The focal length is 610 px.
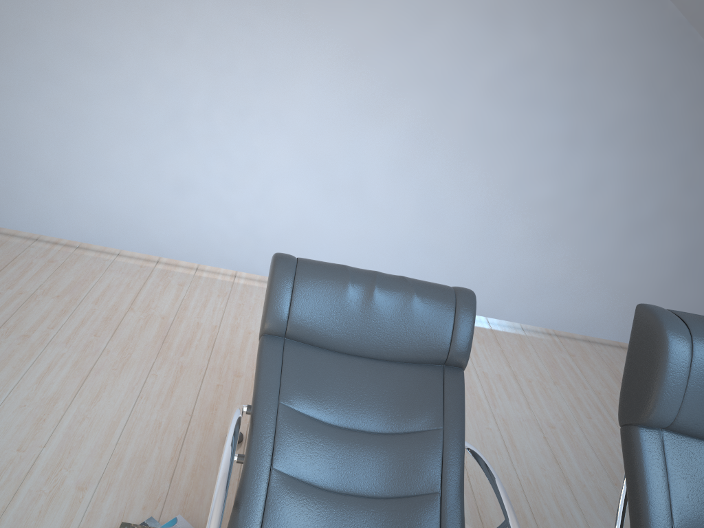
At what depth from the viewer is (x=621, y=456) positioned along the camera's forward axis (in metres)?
3.13

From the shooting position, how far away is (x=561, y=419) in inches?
130

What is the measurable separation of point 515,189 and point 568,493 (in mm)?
1840

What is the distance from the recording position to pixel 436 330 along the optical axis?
209 cm

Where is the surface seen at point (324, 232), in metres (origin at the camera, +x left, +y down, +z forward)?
(0.18, -0.20, 3.88)

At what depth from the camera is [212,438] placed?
8.46 ft

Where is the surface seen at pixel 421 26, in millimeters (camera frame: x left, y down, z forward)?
(-390, -1326, 3404)

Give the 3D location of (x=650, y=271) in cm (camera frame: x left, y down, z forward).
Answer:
(-201, 5, 409)

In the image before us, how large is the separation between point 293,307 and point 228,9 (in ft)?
6.79

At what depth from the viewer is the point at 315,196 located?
3782 millimetres

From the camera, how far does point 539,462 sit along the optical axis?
9.62 ft

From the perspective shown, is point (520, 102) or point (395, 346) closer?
point (395, 346)

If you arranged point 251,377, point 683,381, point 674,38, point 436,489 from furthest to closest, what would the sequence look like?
point 674,38, point 251,377, point 436,489, point 683,381

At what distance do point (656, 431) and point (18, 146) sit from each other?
358cm

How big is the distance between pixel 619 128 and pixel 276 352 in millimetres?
2753

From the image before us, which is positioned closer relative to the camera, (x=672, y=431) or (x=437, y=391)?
(x=672, y=431)

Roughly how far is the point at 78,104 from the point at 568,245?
3.12m

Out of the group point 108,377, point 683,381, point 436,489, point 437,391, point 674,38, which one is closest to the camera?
point 683,381

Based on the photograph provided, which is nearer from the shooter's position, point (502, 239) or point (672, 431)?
point (672, 431)

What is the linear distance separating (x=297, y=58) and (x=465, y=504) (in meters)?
2.47

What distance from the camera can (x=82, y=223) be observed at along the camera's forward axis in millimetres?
3791

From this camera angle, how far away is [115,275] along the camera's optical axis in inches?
144

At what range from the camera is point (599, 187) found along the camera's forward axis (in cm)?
383
